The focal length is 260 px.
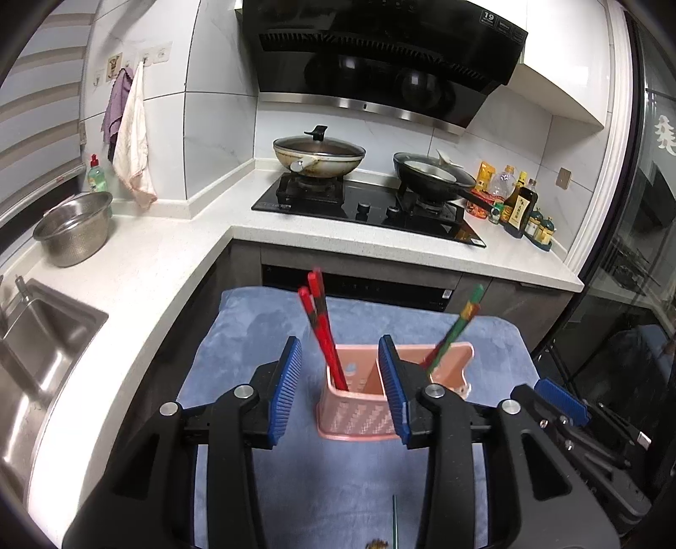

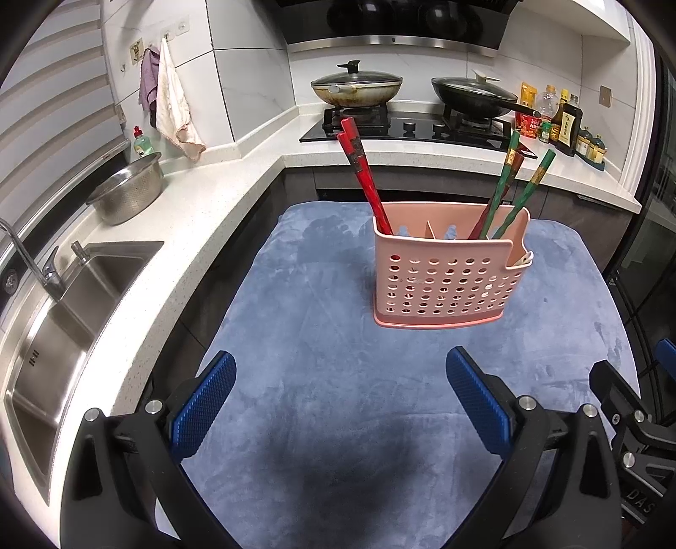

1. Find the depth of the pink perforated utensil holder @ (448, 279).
Approx. 25 centimetres.
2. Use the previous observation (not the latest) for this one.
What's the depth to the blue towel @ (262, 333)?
Approx. 44 centimetres.
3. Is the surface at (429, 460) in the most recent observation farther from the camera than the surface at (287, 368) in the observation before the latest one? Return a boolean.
True
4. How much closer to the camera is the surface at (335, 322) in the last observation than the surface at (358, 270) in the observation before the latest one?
38 centimetres.
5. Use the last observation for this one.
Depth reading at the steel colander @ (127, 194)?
Approx. 48 centimetres.
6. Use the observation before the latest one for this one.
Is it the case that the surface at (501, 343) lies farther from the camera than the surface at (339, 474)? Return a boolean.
True
